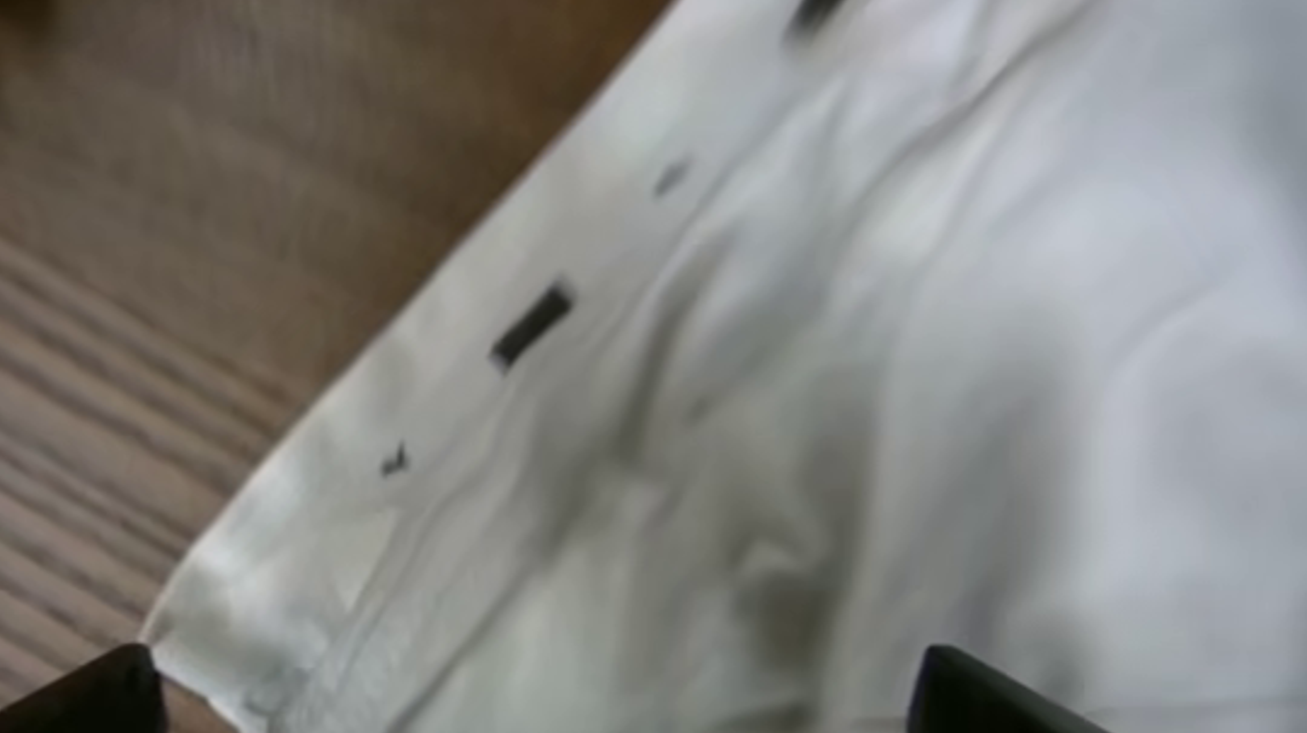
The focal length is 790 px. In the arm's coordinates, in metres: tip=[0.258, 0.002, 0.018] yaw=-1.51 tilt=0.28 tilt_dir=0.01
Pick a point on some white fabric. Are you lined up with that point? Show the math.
White fabric: at (906, 417)
Going straight down, the gripper lands at: (534, 606)
Error right in the image ≈ 0.056 m
Error up in the image ≈ 0.029 m
Image right, in the arm's axes = (cos(yaw), sin(yaw)) = (cos(-1.51), sin(-1.51)) = (0.061, -0.998)
Image up, in the arm's axes = (-sin(yaw), cos(yaw)) = (0.998, 0.061)
Move = error right * image right + error up * image up = 0.056 * (0.061, -0.998) + 0.029 * (0.998, 0.061) = (0.032, -0.054) m
Target = tip + move = (0.258, 0.002) + (0.032, -0.054) = (0.290, -0.052) m
Length of the move = sqrt(0.032^2 + (-0.054)^2) = 0.063 m
Lined up (within 0.02 m)? 0.063 >= 0.02, so no
